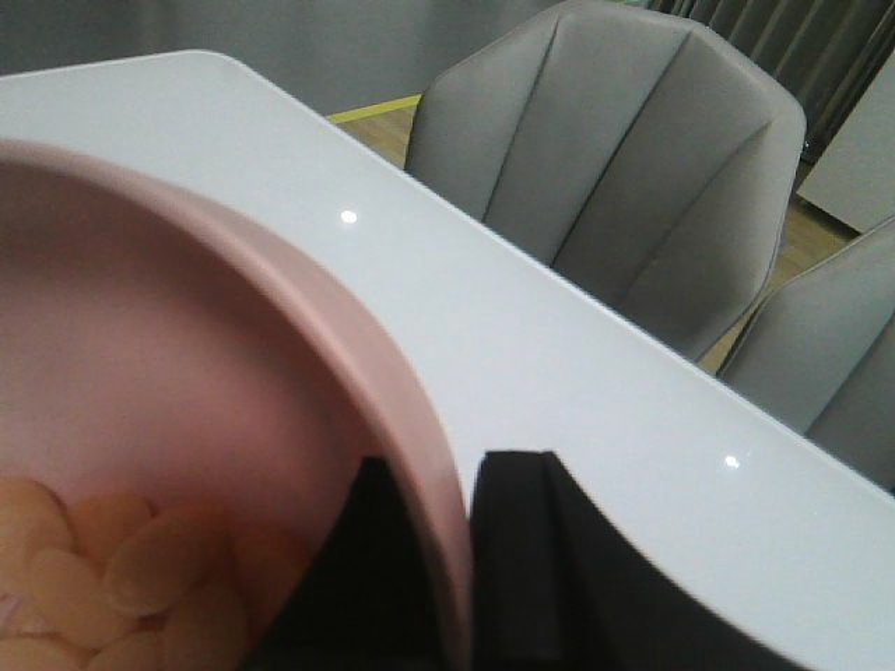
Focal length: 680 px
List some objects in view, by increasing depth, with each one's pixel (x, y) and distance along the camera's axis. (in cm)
- orange oval pill: [207, 629], 14.1 cm
- orange oval pill: [66, 589], 14.2 cm
- orange oval pill: [151, 569], 14.3 cm
- orange oval pill: [270, 562], 14.6 cm
- orange oval pill: [25, 531], 14.6 cm
- orange oval pill: [14, 492], 14.8 cm
- orange oval pill: [99, 524], 14.9 cm
- gray upholstered chair: [817, 355], 69.8 cm
- gray upholstered chair: [639, 157], 81.7 cm

